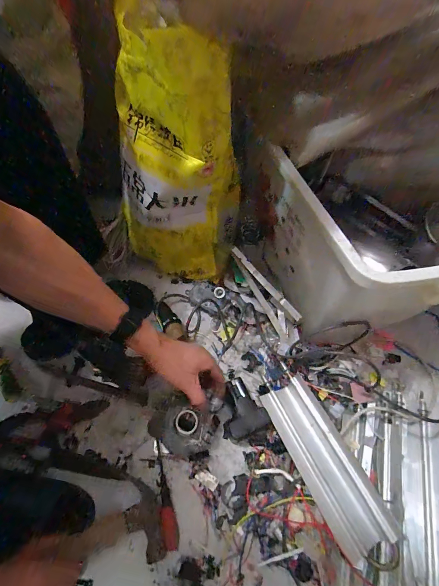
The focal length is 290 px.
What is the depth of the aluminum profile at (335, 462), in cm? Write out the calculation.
Opposite edges: (277, 389), (374, 546)
True span ~ 31.5 cm
Apparent span = sqrt((374 - 277)**2 + (546 - 389)**2) = 185 px
Depth = focal length * true span / apparent span = 290 * 31.5 / 185 = 49.4 cm
